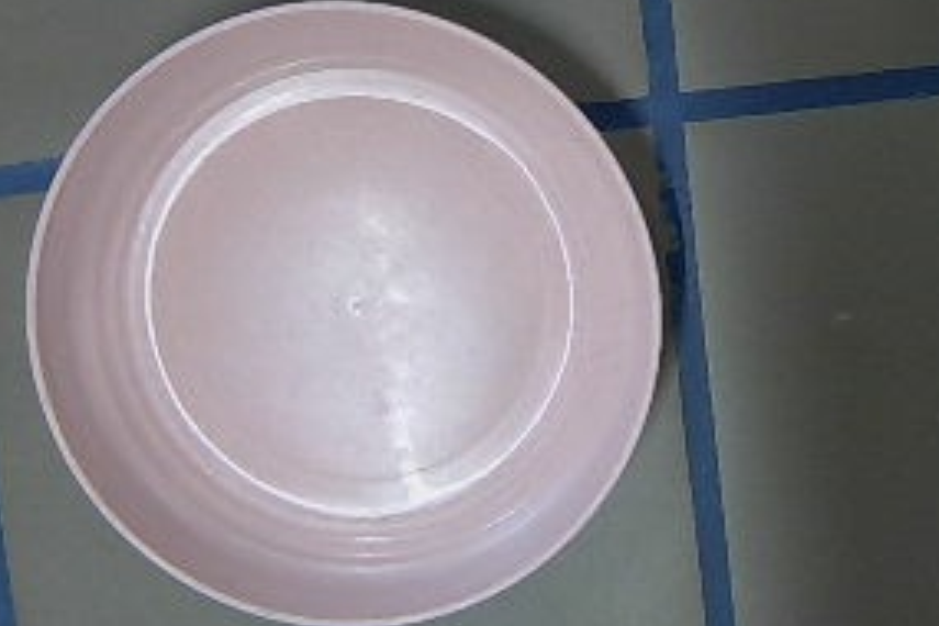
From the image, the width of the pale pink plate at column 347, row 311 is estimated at 201 millimeters.
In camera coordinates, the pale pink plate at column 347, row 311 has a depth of 505 millimeters.
